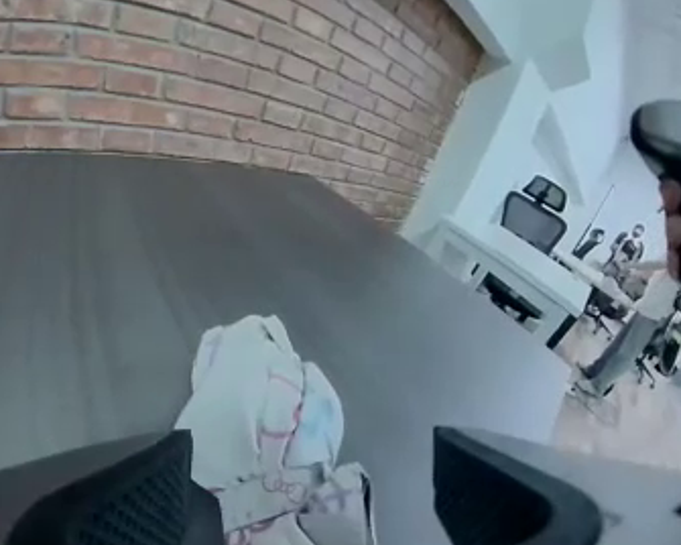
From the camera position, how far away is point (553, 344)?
2.470m

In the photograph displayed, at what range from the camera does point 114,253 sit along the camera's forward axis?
0.957 ft

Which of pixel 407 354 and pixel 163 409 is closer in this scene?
pixel 163 409

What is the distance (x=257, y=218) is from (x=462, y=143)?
3.504ft

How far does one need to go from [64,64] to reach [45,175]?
0.226 m

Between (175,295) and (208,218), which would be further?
(208,218)

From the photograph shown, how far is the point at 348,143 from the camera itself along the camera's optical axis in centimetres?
94.9

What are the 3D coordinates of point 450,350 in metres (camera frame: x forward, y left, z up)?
(0.379, -0.141, -0.100)

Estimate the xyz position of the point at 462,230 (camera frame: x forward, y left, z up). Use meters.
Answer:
(1.128, -0.461, 0.158)

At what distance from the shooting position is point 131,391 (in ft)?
0.587

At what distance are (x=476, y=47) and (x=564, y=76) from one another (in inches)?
18.11

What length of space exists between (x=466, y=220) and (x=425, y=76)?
0.617m

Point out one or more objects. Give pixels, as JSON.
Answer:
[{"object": "umbrella", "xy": [279, 507]}]

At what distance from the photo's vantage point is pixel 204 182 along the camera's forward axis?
56.3cm

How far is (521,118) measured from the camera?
47.12 inches

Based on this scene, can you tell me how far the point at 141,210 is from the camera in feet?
1.271

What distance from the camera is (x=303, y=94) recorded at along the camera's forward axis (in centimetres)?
74.9

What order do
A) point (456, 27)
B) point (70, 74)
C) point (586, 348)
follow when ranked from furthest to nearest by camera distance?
point (586, 348), point (456, 27), point (70, 74)
